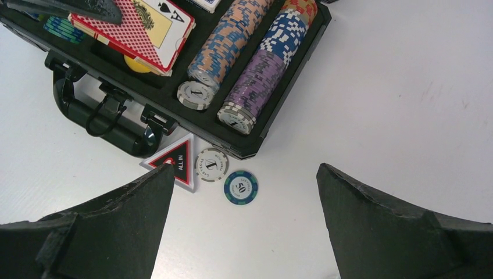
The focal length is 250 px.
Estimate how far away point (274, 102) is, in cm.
26.9
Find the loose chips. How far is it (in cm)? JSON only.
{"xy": [240, 187], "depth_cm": 29.7}
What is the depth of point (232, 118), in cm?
25.6
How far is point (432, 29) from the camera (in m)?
0.365
